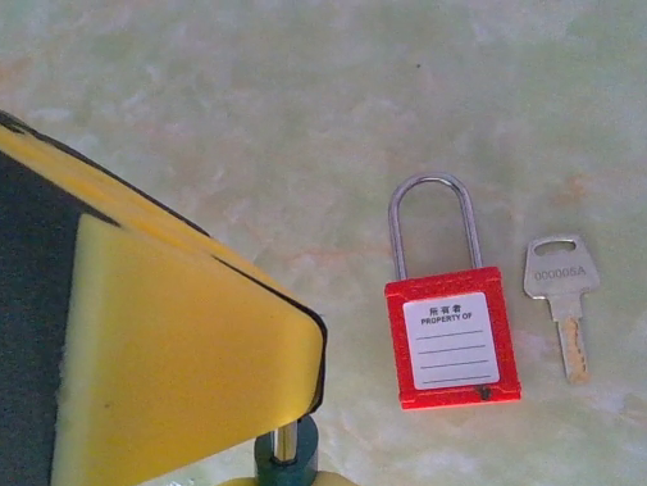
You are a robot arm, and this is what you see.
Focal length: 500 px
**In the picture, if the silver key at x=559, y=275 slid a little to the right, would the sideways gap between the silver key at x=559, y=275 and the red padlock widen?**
yes

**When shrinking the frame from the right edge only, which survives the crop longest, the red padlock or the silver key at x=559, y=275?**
the red padlock

